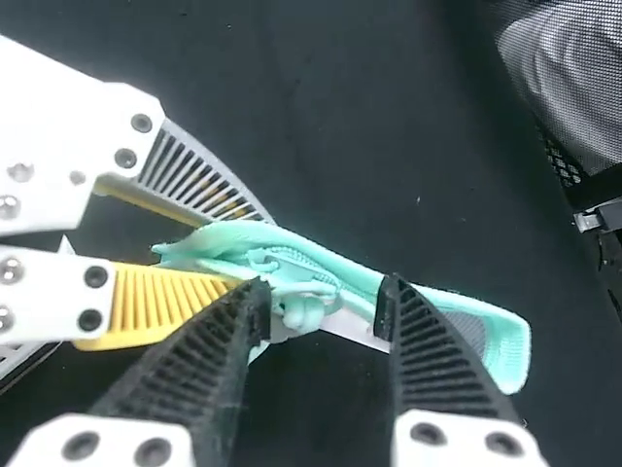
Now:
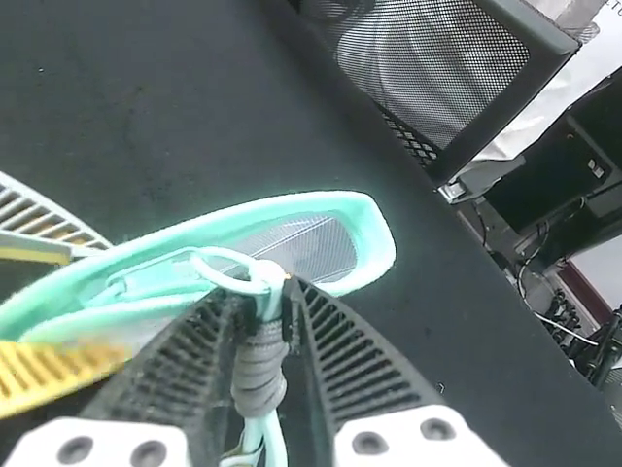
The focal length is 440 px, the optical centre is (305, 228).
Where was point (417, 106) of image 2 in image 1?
[574, 124]
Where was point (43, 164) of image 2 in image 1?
[215, 118]
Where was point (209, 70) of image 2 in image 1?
[375, 52]
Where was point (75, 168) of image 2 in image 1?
[240, 127]
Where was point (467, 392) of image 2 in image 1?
[549, 437]
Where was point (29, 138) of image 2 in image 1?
[208, 91]
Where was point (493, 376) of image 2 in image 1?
[579, 429]
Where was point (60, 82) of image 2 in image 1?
[242, 41]
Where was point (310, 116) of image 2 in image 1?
[462, 117]
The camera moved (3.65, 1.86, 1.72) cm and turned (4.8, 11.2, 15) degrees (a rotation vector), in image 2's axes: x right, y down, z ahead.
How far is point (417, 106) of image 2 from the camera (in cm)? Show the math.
Same point in image 1: (574, 124)
Lens distortion: small
With the camera's turn undone = (574, 124) rotated by (-4.8, -11.2, -15) degrees = (437, 121)
Disparity in x = 437 - 417 = 20 px
Pixels from centre = 437 - 305 = 132 px
Depth = (focal length * move right - pixels from centre * move ahead) / disparity = (440 * 3.65 - 132 * 1.72) / 20 = (1606 - 227.04) / 20 = 1378.96 / 20 = 68.9 cm
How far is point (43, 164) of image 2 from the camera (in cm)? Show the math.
Same point in image 1: (215, 118)
Lens distortion: small
With the camera's turn undone = (215, 118) rotated by (-4.8, -11.2, -15) degrees = (101, 190)
Disparity in x = 101 - 43 = 58 px
Pixels from centre = 101 - 305 = -204 px
Depth = (focal length * move right - pixels from centre * move ahead) / disparity = (440 * 3.65 - (-204) * 1.72) / 58 = (1606 - (-350.88)) / 58 = 1956.88 / 58 = 33.7 cm
